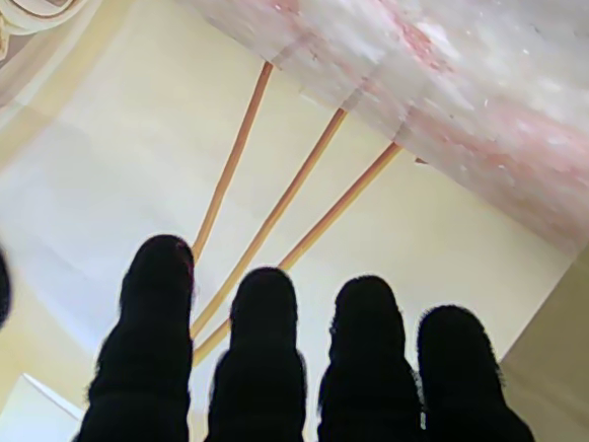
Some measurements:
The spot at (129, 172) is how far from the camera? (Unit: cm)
Approximately 62.9 cm.

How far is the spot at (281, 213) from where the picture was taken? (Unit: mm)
Approximately 597 mm.

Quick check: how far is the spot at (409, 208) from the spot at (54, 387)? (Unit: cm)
Approximately 43.0 cm.

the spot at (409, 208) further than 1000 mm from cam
No.

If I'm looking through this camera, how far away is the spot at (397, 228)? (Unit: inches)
Approximately 22.2 in.

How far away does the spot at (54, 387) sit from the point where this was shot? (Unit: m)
Approximately 0.587 m.

